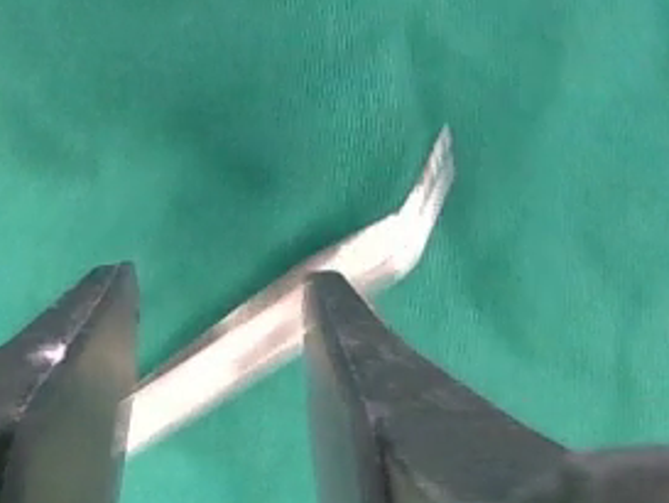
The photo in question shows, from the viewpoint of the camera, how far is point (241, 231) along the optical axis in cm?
17.1

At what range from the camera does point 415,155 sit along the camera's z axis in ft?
0.54

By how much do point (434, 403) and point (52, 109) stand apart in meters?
0.09

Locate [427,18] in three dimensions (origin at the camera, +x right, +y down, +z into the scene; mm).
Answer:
(15, -37, 152)

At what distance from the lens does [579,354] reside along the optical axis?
0.18m

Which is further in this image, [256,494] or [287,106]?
[256,494]

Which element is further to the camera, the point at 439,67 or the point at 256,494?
the point at 256,494

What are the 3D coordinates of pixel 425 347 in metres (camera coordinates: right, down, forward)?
(0.016, 0.017, 0.180)

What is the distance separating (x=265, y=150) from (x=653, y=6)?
0.216ft

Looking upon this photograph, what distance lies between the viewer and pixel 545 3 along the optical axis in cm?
15.1

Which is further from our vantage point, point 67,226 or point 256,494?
point 256,494

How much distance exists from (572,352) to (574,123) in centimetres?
4.5

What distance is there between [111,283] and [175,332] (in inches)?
1.85

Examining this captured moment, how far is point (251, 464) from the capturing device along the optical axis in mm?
196

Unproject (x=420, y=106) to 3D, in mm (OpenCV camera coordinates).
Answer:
(14, -24, 159)

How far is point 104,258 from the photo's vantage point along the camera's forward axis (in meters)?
0.17

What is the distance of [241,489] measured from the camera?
0.20 meters

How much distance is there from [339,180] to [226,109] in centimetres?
2.3

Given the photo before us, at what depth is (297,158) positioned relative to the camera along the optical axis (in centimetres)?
16.4

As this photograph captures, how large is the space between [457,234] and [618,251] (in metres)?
0.03

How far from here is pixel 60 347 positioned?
10.9 centimetres
